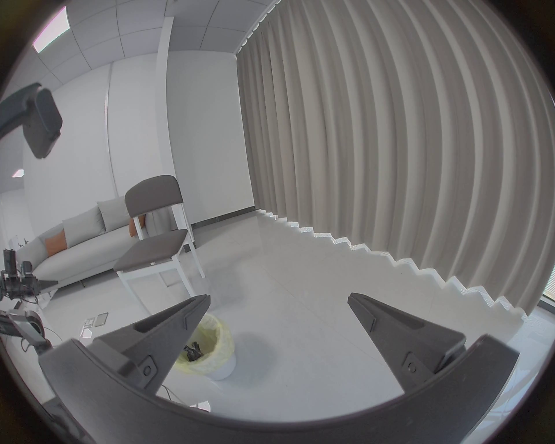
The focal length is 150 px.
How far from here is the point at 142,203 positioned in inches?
27.89

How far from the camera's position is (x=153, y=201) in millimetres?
744

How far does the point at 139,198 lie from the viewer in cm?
70.0
